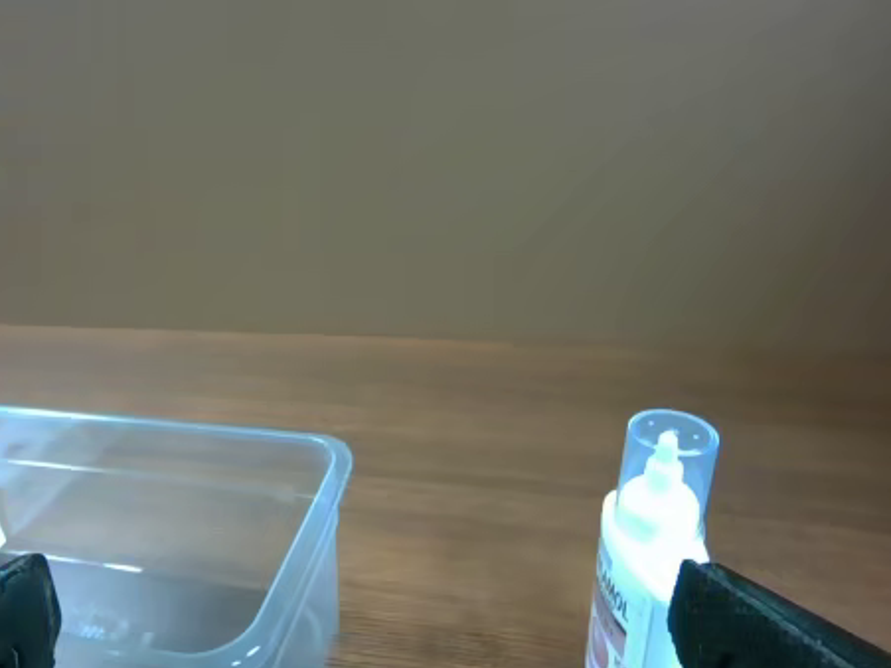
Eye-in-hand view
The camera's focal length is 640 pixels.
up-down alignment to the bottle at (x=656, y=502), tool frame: 2.7 inches down
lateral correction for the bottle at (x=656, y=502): 3.8 inches right
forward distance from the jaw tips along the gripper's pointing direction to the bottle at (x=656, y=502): 4.3 inches
